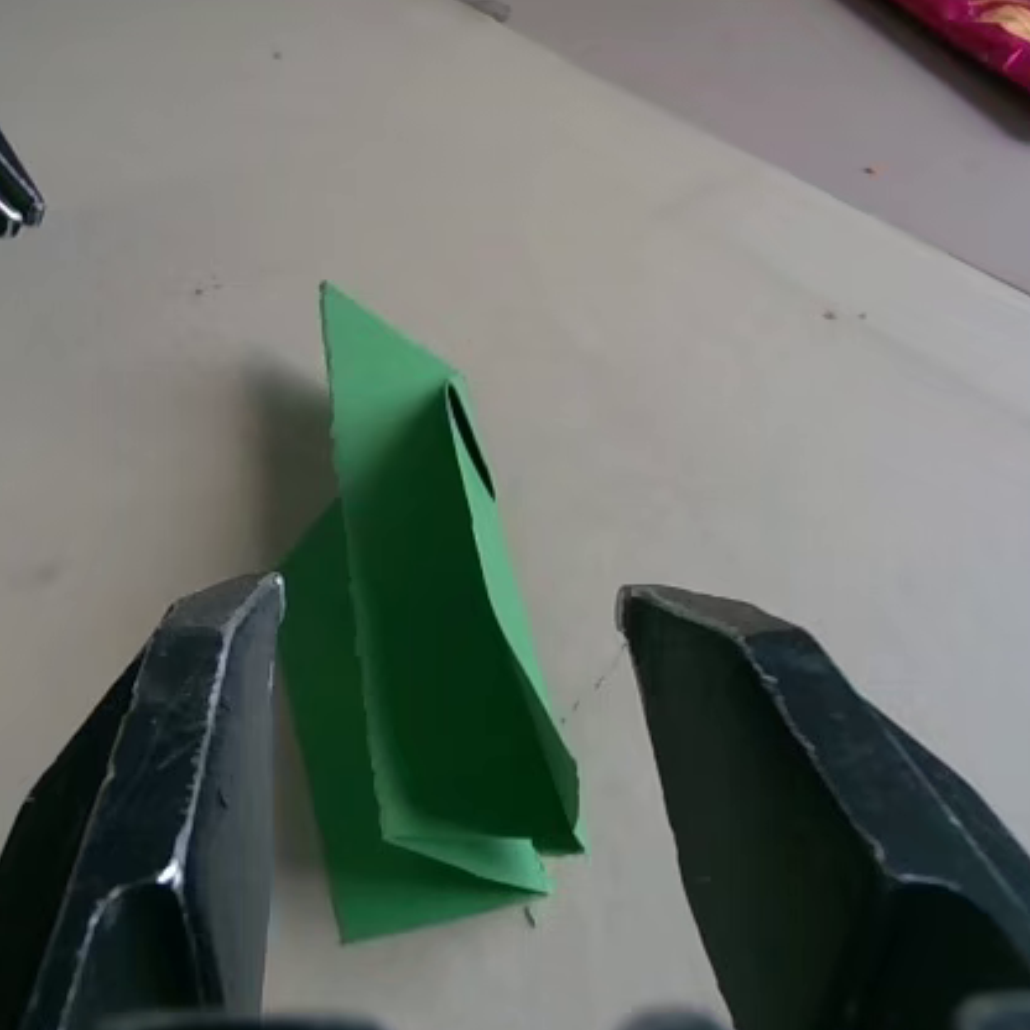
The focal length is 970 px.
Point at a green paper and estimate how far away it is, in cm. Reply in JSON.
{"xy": [439, 768], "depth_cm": 14.9}
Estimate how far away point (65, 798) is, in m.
0.064
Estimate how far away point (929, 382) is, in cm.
22.6
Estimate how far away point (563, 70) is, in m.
0.323
